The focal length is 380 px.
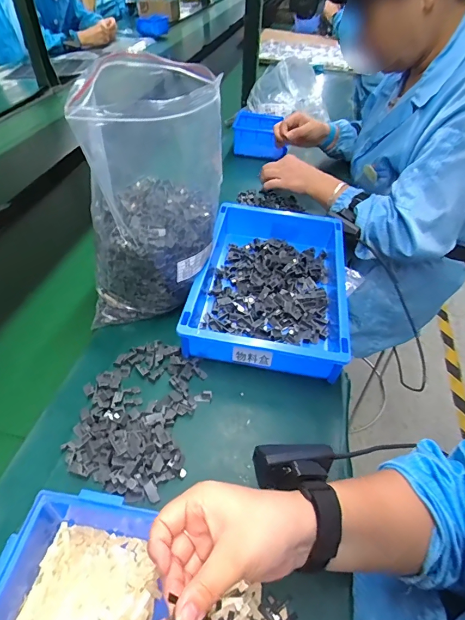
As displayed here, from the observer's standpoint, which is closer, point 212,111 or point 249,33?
point 212,111

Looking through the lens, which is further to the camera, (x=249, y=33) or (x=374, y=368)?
(x=374, y=368)

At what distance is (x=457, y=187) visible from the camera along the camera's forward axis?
0.599 meters

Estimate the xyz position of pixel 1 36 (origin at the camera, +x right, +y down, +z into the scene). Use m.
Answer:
(-1.100, -1.302, 1.815)

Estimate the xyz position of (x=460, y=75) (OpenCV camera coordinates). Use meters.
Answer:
(0.337, -0.345, 0.561)

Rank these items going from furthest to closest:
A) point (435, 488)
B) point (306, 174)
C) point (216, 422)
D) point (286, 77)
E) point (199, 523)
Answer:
point (286, 77)
point (306, 174)
point (216, 422)
point (435, 488)
point (199, 523)

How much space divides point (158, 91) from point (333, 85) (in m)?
1.285

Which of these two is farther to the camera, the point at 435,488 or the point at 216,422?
the point at 216,422

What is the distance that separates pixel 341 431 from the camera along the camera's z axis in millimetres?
461

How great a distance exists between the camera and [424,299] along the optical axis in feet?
2.824

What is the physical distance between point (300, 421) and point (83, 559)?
268 mm

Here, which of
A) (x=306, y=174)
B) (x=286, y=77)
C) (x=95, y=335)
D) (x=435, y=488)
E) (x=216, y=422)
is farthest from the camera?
(x=286, y=77)

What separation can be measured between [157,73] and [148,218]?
0.174m

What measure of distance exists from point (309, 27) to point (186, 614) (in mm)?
2536

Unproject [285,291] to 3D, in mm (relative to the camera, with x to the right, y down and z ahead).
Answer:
(81, -28, 581)

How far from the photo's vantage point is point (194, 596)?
238 mm

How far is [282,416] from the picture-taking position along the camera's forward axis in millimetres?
472

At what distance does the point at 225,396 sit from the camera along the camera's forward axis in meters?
0.479

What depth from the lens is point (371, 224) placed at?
0.663 metres

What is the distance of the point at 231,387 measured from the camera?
488 mm

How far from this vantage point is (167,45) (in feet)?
6.866

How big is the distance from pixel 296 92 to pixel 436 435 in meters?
1.174

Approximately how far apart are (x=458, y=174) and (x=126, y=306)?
1.765 feet
